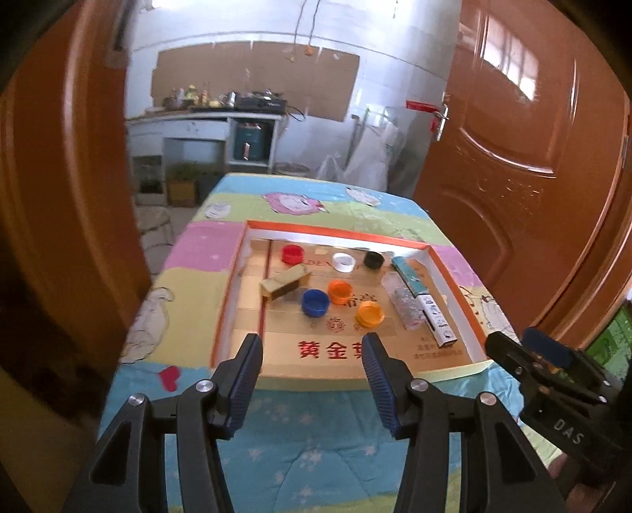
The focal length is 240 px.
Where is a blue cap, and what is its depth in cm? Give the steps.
Location: (315, 303)
Edge pixels: (301, 300), (328, 306)
Apparent size = √((328 - 301)² + (306 - 300)²) = 28 px
Actual size ≈ 2.9 cm
Depth = focal length · actual size / apparent size = 240 · 2.9 / 28 = 24.9 cm
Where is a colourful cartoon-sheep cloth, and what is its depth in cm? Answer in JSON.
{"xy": [306, 451], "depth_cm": 15.4}
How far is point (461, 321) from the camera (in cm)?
28.1
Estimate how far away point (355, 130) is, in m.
1.77
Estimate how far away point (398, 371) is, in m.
0.09
